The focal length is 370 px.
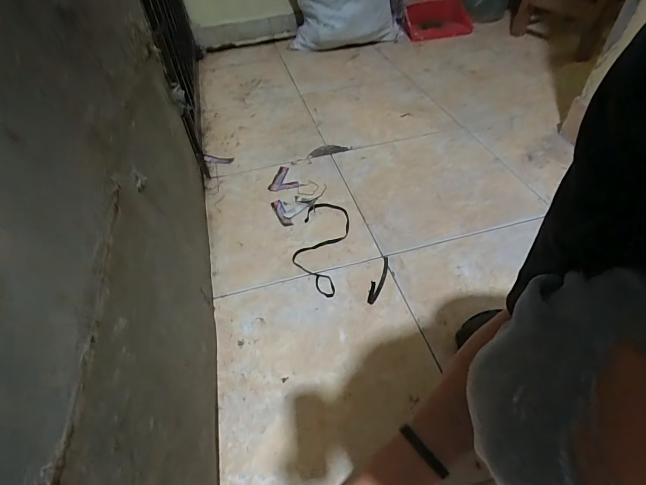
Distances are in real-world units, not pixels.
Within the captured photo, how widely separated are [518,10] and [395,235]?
1.499 meters

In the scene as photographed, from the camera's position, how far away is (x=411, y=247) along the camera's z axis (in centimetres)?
75.8

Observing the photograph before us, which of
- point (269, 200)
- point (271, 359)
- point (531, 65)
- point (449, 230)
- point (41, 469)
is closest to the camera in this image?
point (41, 469)

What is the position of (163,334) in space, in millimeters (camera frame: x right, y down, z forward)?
(-169, 98, 386)

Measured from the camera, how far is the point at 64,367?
0.695ft

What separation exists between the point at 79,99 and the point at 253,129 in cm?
80.8

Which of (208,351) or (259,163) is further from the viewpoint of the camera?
(259,163)

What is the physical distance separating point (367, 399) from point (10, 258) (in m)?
0.488

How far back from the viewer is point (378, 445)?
19.93 inches

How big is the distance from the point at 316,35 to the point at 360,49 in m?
0.207

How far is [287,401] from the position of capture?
55.5cm

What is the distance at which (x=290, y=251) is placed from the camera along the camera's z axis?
0.764 metres

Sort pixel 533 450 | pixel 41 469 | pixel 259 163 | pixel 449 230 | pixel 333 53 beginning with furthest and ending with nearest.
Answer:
pixel 333 53 > pixel 259 163 > pixel 449 230 > pixel 41 469 > pixel 533 450

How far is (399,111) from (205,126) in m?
0.610

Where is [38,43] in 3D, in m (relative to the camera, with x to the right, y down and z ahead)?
(-0.213, -0.149, 0.274)

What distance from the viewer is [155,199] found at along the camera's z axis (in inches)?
19.13

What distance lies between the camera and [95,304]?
0.853 ft

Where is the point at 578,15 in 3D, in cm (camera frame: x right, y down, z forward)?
(94.0, -83.6, 134.4)

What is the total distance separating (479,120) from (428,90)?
251 millimetres

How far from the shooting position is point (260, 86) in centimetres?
137.8

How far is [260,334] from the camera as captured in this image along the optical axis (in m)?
0.631

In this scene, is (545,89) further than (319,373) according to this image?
Yes
